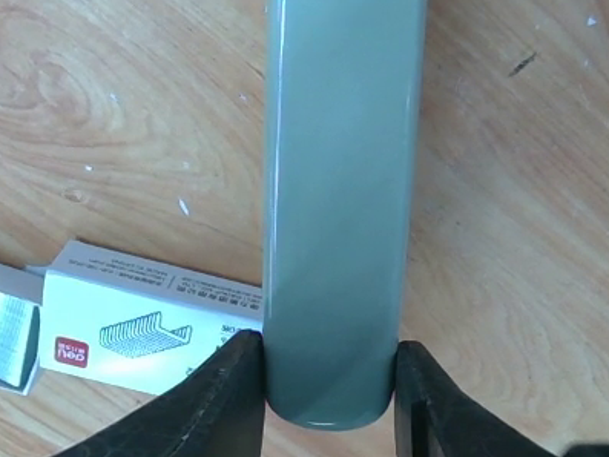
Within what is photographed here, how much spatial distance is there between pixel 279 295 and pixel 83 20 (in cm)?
7.9

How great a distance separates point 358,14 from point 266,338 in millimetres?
65

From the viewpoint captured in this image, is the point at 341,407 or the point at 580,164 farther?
the point at 580,164

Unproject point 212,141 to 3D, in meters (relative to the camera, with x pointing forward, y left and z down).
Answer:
(0.164, 0.022, -0.021)

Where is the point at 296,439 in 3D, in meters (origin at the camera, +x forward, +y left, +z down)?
(0.195, 0.002, 0.063)

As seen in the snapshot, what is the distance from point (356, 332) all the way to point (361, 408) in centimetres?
1.8

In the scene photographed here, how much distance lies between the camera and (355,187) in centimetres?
12.6

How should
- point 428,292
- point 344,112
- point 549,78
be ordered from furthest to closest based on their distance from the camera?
point 428,292
point 549,78
point 344,112

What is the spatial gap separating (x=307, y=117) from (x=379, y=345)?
0.047 m

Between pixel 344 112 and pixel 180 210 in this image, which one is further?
pixel 180 210

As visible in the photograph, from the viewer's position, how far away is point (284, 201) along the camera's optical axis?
127mm

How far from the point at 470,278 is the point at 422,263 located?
14 millimetres

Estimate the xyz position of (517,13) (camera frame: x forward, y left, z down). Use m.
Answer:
(0.147, -0.048, -0.048)

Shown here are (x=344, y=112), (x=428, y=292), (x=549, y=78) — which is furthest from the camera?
(x=428, y=292)

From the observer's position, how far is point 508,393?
184 millimetres

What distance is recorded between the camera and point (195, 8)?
0.502ft

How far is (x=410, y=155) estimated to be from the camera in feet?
0.411

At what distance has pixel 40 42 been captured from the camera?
159 millimetres

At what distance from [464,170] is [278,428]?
94mm

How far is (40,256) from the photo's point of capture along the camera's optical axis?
0.588ft

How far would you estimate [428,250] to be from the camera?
6.69 inches

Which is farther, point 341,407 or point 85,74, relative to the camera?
point 85,74

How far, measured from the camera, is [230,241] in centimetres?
17.3
